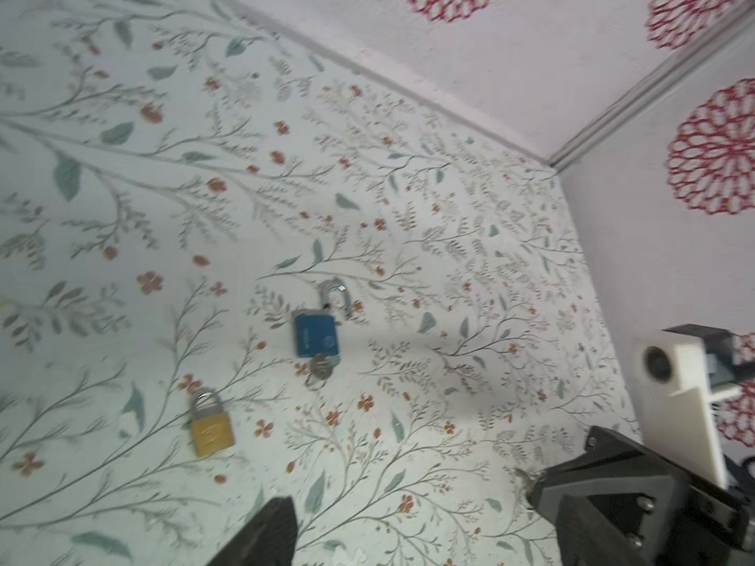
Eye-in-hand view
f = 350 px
Input: If the gripper sweeps from the far left of the camera view to the far right, does it pass the blue padlock at (314, 322) after or before passing its current position? Return JSON.
Output: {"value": "before"}
Input: If the image were mistakenly rotated a full 360 degrees, which side of centre would the small brass padlock at (212, 425) land on, left or right? Return JSON.
Output: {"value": "left"}
Input: Scanning upward from the bottom edge of the image, which of the blue padlock at (314, 322) or the small brass padlock at (212, 425) do you hit first? Return JSON.
Output: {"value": "the small brass padlock"}
